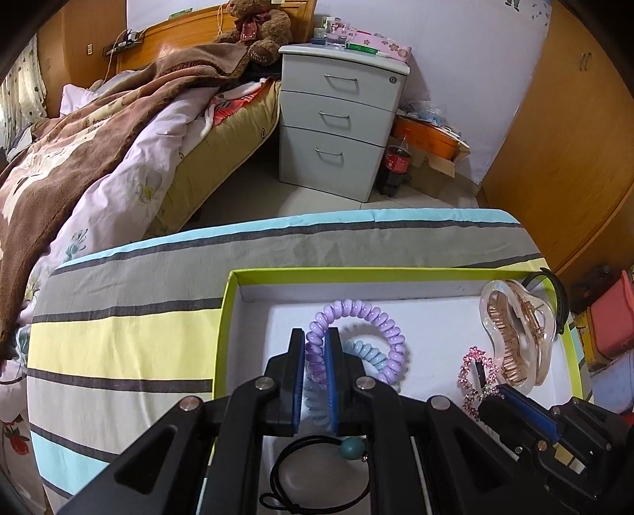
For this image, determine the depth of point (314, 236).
It's 18.2 centimeters away.

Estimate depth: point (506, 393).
It's about 9.4 centimeters away.

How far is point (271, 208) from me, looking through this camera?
Maybe 90.4 centimeters.

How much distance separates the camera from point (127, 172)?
Point (127, 172) sits about 29.5 centimeters away.

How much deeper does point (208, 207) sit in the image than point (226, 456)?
Depth difference is 80.9 centimeters.

